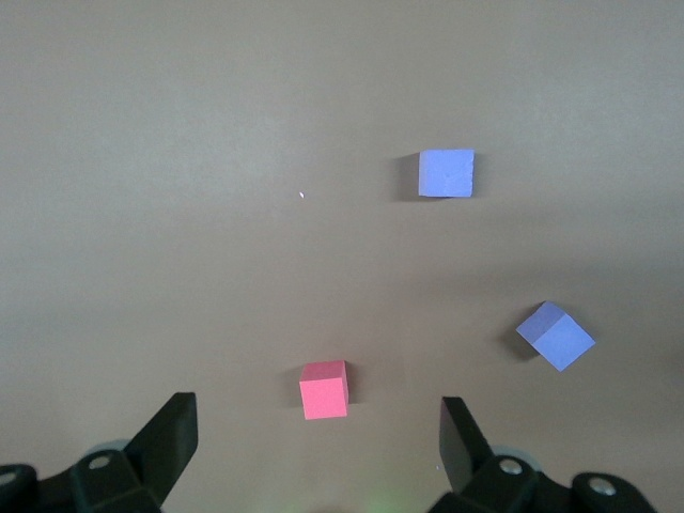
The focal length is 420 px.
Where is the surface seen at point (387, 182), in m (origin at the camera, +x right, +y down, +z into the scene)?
(0.059, -0.110, 0.578)

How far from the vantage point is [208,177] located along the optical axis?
0.585 m

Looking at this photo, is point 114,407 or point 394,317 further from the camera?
point 114,407

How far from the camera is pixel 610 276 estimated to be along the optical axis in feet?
1.947

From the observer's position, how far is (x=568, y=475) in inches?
25.78

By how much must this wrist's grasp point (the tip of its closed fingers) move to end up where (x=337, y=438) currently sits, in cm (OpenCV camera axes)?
(-0.3, 22.0, 49.2)

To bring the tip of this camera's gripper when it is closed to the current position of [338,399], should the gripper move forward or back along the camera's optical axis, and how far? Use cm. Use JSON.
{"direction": "forward", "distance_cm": 41.2}

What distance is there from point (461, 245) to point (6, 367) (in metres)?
0.729

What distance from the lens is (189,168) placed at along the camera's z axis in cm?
58.3

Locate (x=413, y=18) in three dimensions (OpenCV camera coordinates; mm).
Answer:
(89, -317, 538)

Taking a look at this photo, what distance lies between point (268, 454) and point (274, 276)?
29.6 cm

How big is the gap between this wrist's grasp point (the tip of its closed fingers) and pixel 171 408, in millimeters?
56

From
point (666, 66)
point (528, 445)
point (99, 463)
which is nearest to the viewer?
point (99, 463)

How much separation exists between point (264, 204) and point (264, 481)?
45.0 centimetres

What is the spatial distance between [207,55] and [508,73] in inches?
15.84

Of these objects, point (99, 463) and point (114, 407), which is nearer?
point (99, 463)

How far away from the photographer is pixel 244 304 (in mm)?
619

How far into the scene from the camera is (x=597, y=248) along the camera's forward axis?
0.586 metres

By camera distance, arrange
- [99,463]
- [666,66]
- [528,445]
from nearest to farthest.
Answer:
[99,463] → [666,66] → [528,445]

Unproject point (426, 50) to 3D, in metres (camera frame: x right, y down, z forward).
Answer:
(0.108, -0.278, 0.544)

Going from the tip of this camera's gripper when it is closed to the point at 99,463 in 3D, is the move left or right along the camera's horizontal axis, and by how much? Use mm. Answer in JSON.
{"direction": "left", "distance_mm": 51}

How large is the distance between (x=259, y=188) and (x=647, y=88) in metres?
0.538

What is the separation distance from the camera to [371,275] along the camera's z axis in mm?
604

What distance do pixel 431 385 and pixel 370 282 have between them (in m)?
0.187

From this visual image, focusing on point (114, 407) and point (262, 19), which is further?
point (114, 407)

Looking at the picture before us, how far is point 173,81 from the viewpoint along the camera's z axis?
1.842 ft

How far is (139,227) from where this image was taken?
601mm
